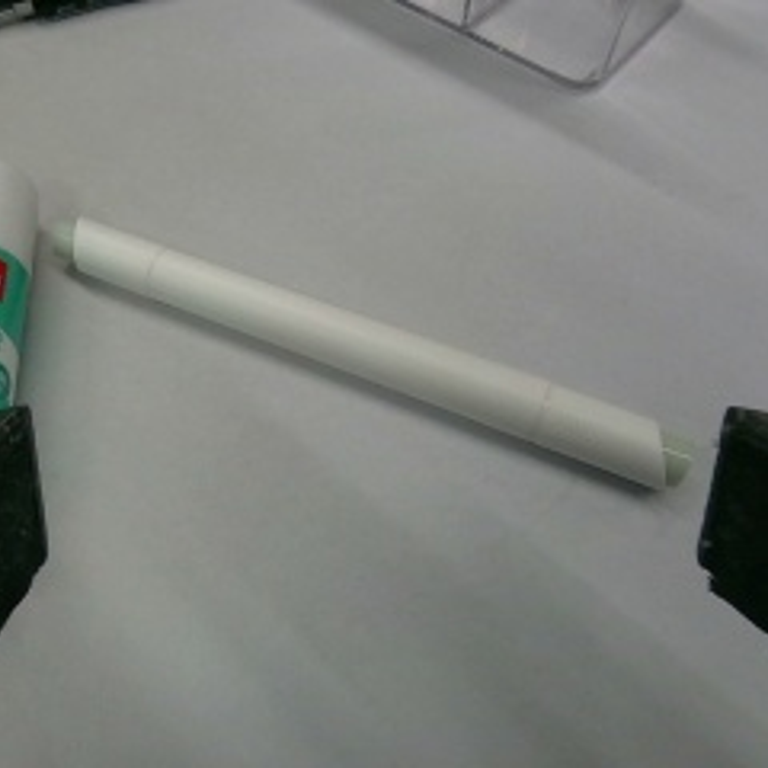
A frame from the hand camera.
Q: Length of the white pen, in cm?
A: 14.6
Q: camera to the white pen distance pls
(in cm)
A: 13.7
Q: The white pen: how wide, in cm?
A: 1.2
